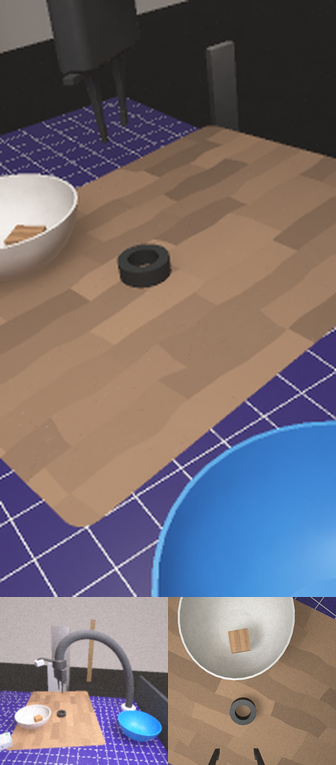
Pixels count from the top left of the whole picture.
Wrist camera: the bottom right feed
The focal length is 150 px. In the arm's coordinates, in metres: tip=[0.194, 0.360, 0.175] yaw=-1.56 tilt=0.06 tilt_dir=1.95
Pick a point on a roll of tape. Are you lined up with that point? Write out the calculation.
Roll of tape: at (241, 718)
Spot straight below the gripper: (241, 706)
Error right in the image ≈ 0.000 m
Error up in the image ≈ -0.022 m
Image right, in the arm's axes = (cos(yaw), sin(yaw)) = (cos(-1.56), sin(-1.56)) = (0.011, -1.000)
Image up, in the arm's axes = (-sin(yaw), cos(yaw)) = (1.000, 0.011)
Move = error right × image right + error up × image up = 0.000 × (0.011, -1.000) + (-0.022) × (1.000, 0.011) = (-0.022, 0.000) m
New position = tip + move = (0.194, 0.360) + (-0.022, 0.000) = (0.172, 0.360) m
Length of the move = √((-0.022)² + 0.000²) = 0.022 m
Lined up (within 0.02 m)? 0.022 ≥ 0.02, so no
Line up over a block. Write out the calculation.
Block: at (239, 640)
Spot straight below the gripper: (241, 706)
Error right in the image ≈ -0.002 m
Error up in the image ≈ 0.127 m
Image right, in the arm's axes = (cos(yaw), sin(yaw)) = (cos(-1.56), sin(-1.56)) = (0.011, -1.000)
Image up, in the arm's axes = (-sin(yaw), cos(yaw)) = (1.000, 0.011)
Move = error right × image right + error up × image up = -0.002 × (0.011, -1.000) + 0.127 × (1.000, 0.011) = (0.127, 0.003) m
New position = tip + move = (0.194, 0.360) + (0.127, 0.003) = (0.321, 0.363) m
Length of the move = √(0.127² + 0.003²) = 0.127 m
Lined up before the move (within 0.02 m)? 0.127 ≥ 0.02, so no
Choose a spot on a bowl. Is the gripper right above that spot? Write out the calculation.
Bowl: at (232, 613)
Spot straight below the gripper: (241, 706)
Error right in the image ≈ -0.013 m
Error up in the image ≈ 0.178 m
Image right, in the arm's axes = (cos(yaw), sin(yaw)) = (cos(-1.56), sin(-1.56)) = (0.011, -1.000)
Image up, in the arm's axes = (-sin(yaw), cos(yaw)) = (1.000, 0.011)
Move = error right × image right + error up × image up = -0.013 × (0.011, -1.000) + 0.178 × (1.000, 0.011) = (0.178, 0.015) m
New position = tip + move = (0.194, 0.360) + (0.178, 0.015) = (0.372, 0.375) m
Length of the move = √(0.178² + 0.015²) = 0.179 m
Lined up (within 0.02 m)? 0.179 ≥ 0.02, so no
